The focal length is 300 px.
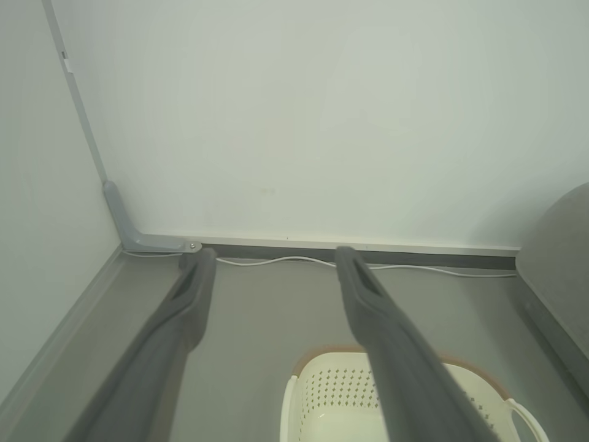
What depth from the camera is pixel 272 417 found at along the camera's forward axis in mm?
490

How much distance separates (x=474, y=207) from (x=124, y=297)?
0.879 metres

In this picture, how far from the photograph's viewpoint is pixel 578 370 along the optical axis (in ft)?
1.647

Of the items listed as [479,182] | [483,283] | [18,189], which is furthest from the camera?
[483,283]

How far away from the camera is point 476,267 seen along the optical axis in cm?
82.8

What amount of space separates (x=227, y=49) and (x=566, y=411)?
89.9 cm

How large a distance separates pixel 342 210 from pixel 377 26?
38.4 centimetres

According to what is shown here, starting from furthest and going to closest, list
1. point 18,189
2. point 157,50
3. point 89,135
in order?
point 89,135 > point 157,50 > point 18,189

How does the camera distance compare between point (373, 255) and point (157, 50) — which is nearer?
point (157, 50)

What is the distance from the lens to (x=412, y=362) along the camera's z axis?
0.063 meters

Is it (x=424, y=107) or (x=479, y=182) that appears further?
(x=479, y=182)

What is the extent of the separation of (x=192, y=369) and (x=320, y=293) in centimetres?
33.6

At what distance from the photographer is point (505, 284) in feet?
2.556

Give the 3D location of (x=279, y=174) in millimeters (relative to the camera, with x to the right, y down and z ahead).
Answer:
(-33, -108, 704)

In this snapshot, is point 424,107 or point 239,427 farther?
point 424,107

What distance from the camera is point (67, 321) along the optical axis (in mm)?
572

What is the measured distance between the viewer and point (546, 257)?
1.898 feet

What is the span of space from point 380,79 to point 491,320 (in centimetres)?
58.1

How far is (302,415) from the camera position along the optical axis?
1.443 ft

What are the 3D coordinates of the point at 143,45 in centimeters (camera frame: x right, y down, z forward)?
(-28.2, -33.2, 55.6)

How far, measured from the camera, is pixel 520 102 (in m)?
0.595

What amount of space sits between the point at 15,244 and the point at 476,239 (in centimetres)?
99.1

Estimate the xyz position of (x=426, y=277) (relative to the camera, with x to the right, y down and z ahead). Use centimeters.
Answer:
(35.0, 15.0, 79.4)
